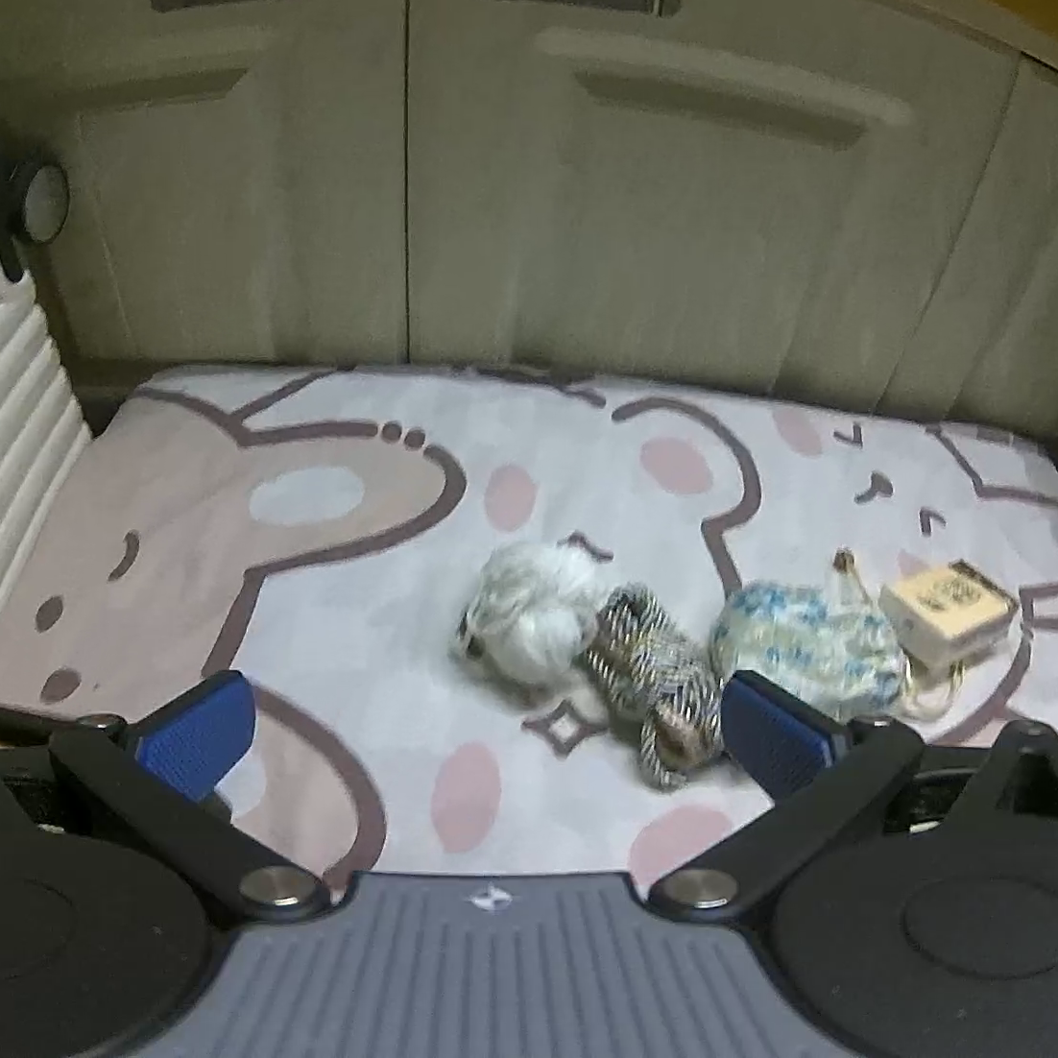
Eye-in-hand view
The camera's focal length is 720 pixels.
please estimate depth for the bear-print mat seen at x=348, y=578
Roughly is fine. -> 376mm
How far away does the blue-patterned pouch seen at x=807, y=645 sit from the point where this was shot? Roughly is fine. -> 315mm
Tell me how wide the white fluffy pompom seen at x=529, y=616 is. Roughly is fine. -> 59mm
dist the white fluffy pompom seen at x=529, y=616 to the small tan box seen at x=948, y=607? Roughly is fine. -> 245mm
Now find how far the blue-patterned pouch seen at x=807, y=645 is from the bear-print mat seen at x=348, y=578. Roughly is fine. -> 237mm
